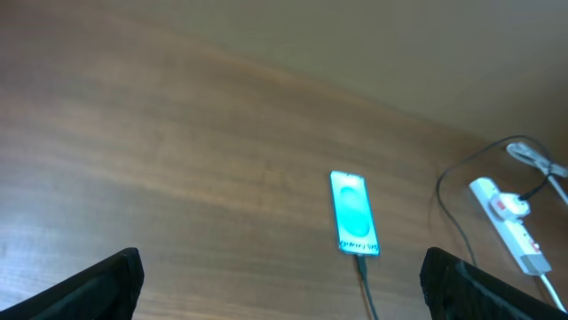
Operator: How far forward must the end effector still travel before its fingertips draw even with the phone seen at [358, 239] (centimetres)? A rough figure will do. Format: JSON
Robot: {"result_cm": 27}
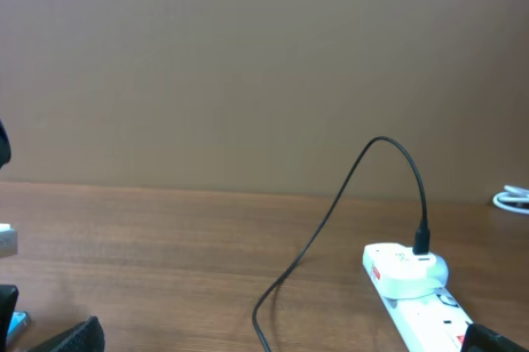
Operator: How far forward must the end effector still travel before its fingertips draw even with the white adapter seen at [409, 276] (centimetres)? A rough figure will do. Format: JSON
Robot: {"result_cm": 22}
